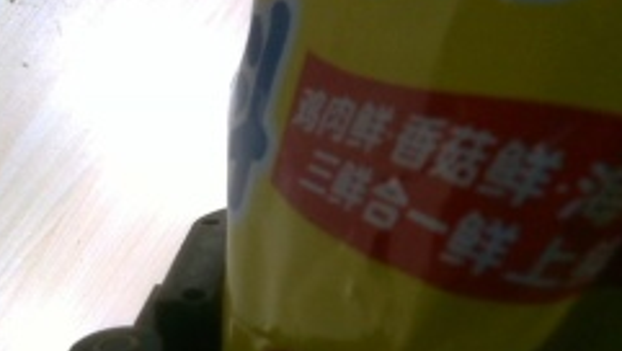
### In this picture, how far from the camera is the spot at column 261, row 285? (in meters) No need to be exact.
0.07 m or so.

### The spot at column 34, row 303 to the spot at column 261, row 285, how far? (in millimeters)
Straight line: 279 mm.

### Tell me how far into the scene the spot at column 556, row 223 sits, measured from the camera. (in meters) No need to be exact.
0.05 m, roughly.

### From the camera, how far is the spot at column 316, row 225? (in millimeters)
61 mm or so.

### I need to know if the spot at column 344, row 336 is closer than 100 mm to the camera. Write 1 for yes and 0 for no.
1

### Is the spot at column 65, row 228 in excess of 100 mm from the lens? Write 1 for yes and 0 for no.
1

